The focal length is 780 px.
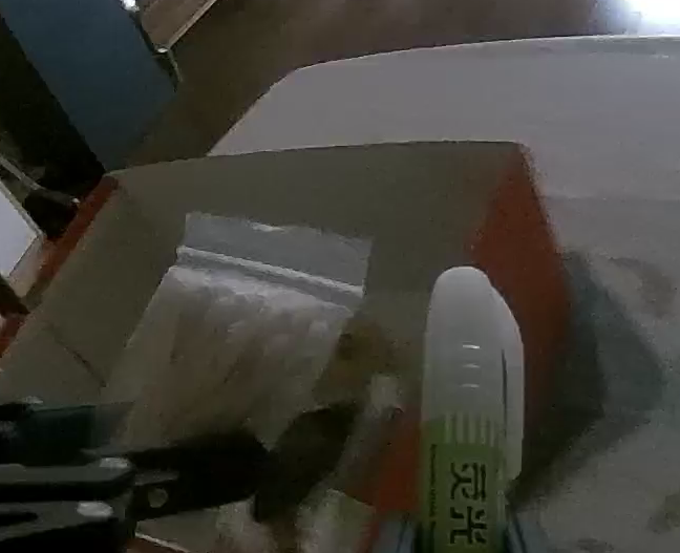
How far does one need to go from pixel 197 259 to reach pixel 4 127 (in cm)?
253.2

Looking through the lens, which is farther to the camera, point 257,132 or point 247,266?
point 257,132

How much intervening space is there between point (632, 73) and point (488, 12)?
189.3cm

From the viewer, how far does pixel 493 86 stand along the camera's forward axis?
1.888 ft

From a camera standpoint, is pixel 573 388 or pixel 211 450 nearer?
pixel 211 450

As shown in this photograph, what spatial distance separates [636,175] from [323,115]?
28.4cm

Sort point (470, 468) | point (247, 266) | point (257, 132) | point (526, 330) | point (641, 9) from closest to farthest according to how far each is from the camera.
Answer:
point (470, 468)
point (247, 266)
point (526, 330)
point (257, 132)
point (641, 9)

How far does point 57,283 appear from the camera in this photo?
17.95 inches

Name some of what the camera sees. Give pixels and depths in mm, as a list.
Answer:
- swab bag (237, 346): 197 mm
- glue tube (468, 460): 133 mm
- box (510, 260): 332 mm

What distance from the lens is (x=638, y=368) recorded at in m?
0.358

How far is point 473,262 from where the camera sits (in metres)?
0.303

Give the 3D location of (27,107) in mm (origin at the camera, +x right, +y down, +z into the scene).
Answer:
(-1000, -543, 2309)

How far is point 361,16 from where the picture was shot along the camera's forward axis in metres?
2.567

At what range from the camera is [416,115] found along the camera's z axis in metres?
0.591

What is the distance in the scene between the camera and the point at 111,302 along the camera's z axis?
493mm

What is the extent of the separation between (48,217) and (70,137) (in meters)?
0.263

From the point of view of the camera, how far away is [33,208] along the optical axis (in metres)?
2.279

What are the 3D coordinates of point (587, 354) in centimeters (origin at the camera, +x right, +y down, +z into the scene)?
(12.4, 3.8, 37.8)
